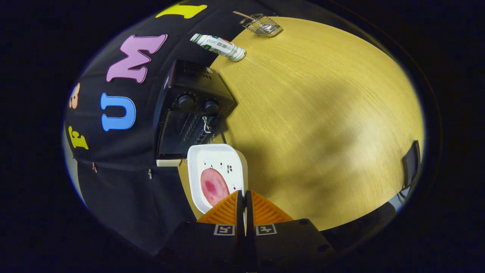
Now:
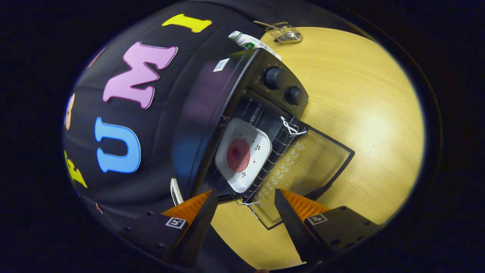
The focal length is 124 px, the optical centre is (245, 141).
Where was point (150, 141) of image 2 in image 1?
[143, 107]
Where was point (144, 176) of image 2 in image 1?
[136, 132]
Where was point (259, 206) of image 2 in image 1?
hidden
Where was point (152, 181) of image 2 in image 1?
[142, 136]
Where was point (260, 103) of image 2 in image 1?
[179, 112]
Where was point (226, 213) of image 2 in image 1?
[183, 166]
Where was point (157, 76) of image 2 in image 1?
[149, 59]
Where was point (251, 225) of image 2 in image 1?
hidden
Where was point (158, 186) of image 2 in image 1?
[147, 140]
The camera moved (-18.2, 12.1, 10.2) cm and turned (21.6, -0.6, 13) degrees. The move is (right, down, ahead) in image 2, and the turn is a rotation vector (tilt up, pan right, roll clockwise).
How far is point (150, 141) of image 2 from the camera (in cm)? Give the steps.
Same point in image 1: (143, 107)
Lens distortion: too large to triangulate
Depth ≈ 49.8 cm
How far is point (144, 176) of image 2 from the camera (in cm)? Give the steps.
Same point in image 1: (136, 132)
Lens distortion: too large to triangulate
Depth ≈ 51.3 cm
